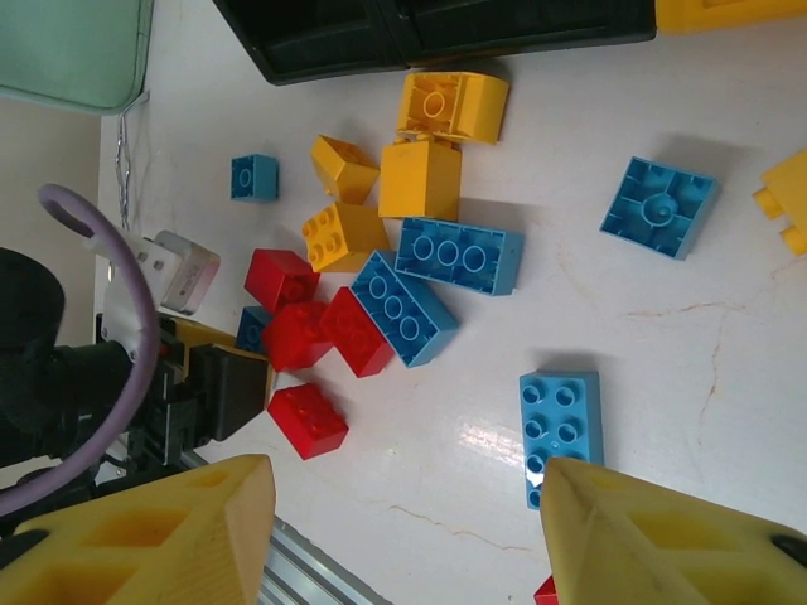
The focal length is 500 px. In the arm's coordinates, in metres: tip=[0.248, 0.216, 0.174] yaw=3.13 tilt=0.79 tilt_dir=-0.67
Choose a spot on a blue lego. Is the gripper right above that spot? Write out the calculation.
Blue lego: at (662, 204)
Spot straight below the gripper: (634, 372)
Error right in the image: about 0.014 m
Error up in the image: about 0.070 m
Image right, in the arm's axes = (cos(yaw), sin(yaw)) = (cos(3.13), sin(3.13)) = (-1.000, 0.012)
Image up, in the arm's axes = (-sin(yaw), cos(yaw)) = (-0.012, -1.000)
Move = error right * image right + error up * image up = 0.014 * (-1.000, 0.012) + 0.070 * (-0.012, -1.000) = (-0.015, -0.070) m
New position = tip + move = (0.248, 0.216) + (-0.015, -0.070) = (0.233, 0.146) m
Distance to move = sqrt((-0.015)^2 + (-0.070)^2) = 0.072 m
Lined up (within 0.02 m)? 0.072 >= 0.02, so no
